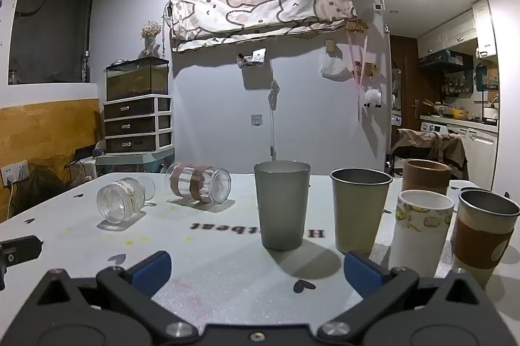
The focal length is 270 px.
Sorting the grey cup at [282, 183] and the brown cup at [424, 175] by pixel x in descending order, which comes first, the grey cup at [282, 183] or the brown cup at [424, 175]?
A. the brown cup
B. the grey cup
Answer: A.
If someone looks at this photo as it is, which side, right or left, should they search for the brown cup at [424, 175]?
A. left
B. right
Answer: B.
